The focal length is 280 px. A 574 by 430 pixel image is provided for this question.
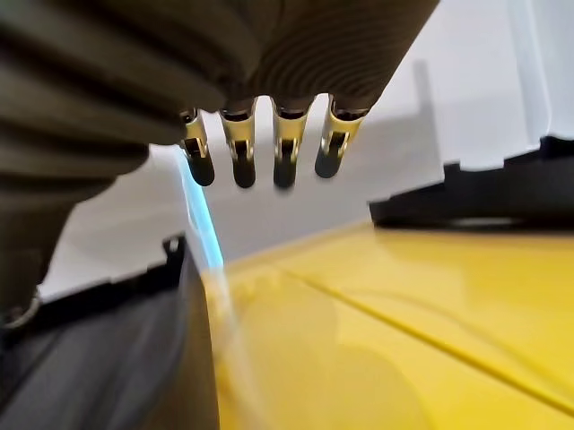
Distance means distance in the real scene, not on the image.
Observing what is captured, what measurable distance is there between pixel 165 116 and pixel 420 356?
4.76 inches

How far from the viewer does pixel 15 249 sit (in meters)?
0.101

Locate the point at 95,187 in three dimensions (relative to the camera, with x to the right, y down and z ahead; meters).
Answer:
(-0.058, -0.013, 0.092)

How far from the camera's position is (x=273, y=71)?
7.2 centimetres

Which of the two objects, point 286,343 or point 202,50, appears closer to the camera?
point 202,50

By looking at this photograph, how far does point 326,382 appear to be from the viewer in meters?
0.111

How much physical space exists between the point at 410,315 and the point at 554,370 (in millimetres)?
58

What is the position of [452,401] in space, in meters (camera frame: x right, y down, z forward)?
(0.055, 0.053, 0.087)

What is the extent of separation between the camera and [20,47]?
4.4cm

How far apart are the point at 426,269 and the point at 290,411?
0.140 m

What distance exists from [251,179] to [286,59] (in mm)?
90

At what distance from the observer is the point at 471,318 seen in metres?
0.127

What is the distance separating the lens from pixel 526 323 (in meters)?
0.114

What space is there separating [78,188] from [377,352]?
12.7cm

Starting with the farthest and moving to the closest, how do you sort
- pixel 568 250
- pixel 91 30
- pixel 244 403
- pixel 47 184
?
pixel 568 250
pixel 244 403
pixel 47 184
pixel 91 30

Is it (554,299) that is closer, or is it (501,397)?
(501,397)

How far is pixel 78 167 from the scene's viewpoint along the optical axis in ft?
0.245

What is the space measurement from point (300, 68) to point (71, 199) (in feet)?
0.256

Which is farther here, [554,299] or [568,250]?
[568,250]

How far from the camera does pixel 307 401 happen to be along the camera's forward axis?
104 mm

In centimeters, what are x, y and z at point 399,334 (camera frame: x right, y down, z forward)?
(5.7, 4.8, 12.8)

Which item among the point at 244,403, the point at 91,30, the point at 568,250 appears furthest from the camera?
the point at 568,250

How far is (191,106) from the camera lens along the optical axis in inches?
2.63
